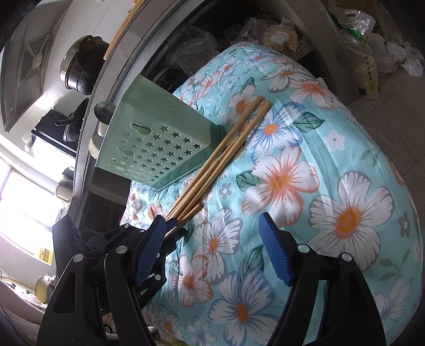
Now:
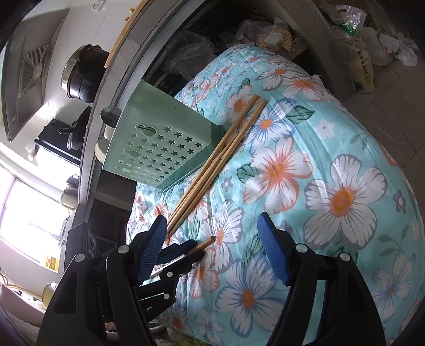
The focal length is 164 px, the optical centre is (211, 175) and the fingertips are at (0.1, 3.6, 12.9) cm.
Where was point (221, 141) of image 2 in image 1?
[220, 143]
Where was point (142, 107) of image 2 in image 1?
[137, 104]
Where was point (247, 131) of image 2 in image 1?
[250, 134]
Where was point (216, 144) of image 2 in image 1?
[215, 146]
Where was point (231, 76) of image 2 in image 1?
[234, 74]
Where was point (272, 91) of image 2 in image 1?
[279, 94]
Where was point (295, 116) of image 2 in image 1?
[303, 124]
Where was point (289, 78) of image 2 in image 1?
[296, 81]
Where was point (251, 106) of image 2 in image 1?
[255, 108]
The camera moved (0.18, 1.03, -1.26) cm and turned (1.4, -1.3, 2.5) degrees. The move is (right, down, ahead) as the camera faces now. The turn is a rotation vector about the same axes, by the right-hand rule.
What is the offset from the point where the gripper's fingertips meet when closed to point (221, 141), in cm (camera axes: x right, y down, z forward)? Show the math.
In image 1: (220, 143)
Lens distortion: small
Without the rotation = (220, 143) rotated by (-1.4, 1.3, -2.5) degrees = (222, 147)
Shift in y = 147 − 141 = 6 px, too small to triangulate
Depth ≈ 21.6 cm
Right of the camera = (x − centre x) × depth / focal length = (221 − 211) × 21.6 / 164 = 1.3 cm
Down from the camera = (y − centre y) × depth / focal length = (141 − 175) × 21.6 / 164 = -4.5 cm
From the fingertips = (right, down, depth) − fingertips = (1.3, -4.5, 21.6) − (0.1, 3.6, 12.9) = (1.2, -8.1, 8.7) cm
Would closing now pinch that exact spot? no
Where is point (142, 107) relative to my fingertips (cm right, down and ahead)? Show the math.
In image 1: (137, 104)
Lens distortion: too large to triangulate
Depth ≈ 16.4 cm
Right of the camera ≈ -7.9 cm
Down from the camera ≈ -7.8 cm
From the fingertips = (right, down, depth) − fingertips = (-7.9, -7.8, 16.4) − (0.1, 3.6, 12.9) = (-8.0, -11.4, 3.5) cm
Would closing now pinch that exact spot? no
